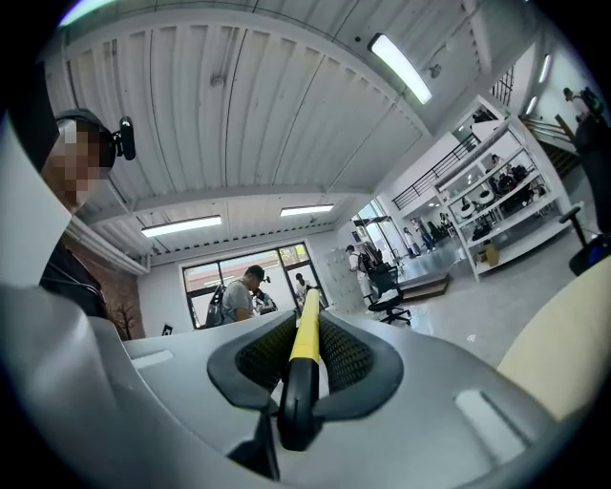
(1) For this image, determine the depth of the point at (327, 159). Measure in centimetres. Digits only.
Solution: 215.7
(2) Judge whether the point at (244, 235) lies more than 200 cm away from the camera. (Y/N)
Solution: Y
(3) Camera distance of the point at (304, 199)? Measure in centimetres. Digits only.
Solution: 303.3
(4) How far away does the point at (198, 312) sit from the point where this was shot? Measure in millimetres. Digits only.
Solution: 2810
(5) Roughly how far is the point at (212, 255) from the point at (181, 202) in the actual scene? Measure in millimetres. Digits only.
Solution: 2057
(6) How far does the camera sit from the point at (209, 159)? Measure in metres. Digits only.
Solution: 1.377
